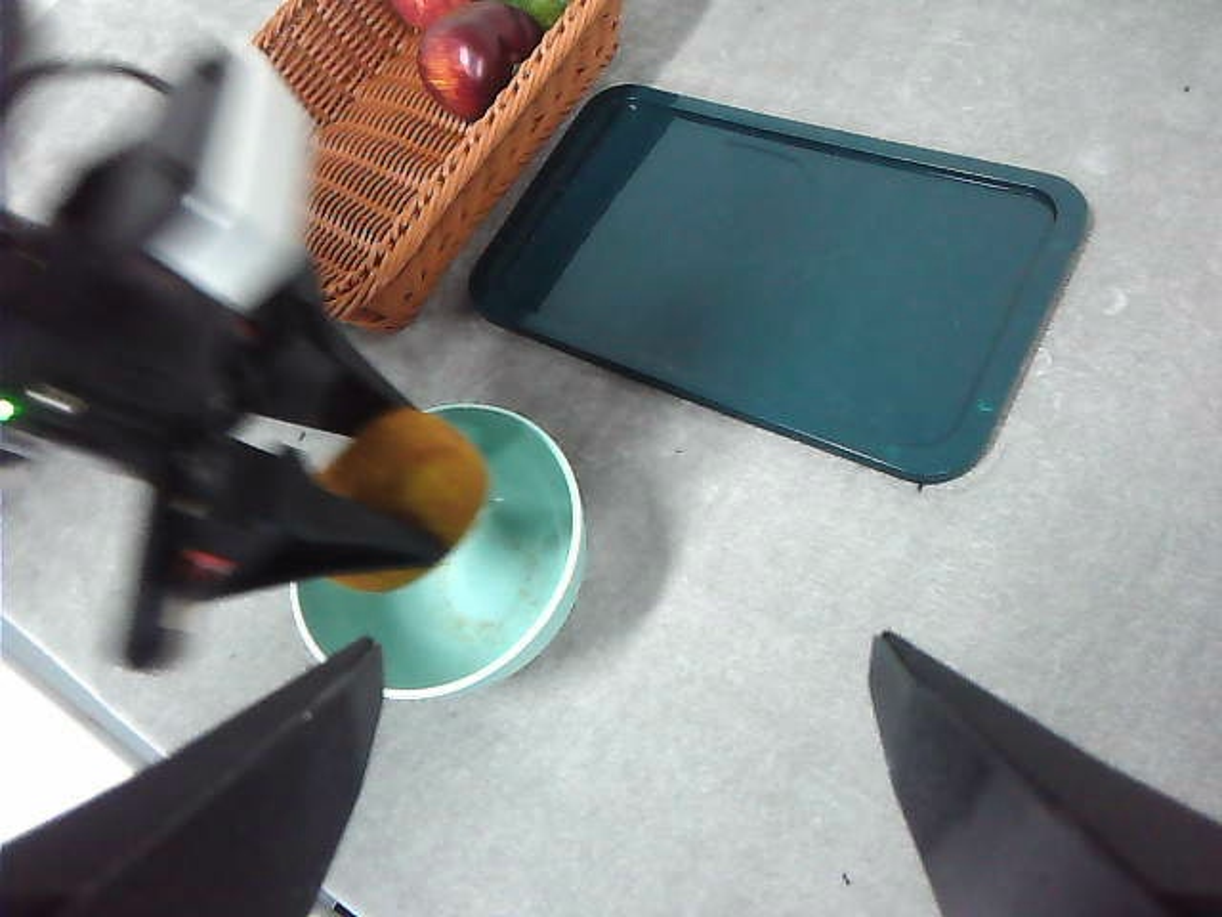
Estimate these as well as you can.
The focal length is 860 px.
The picture puts the dark tray at a depth of 415 mm.
From the look of it, the desk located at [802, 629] is 340 mm from the camera.
At its longest, the dark tray measures roughly 269 mm.
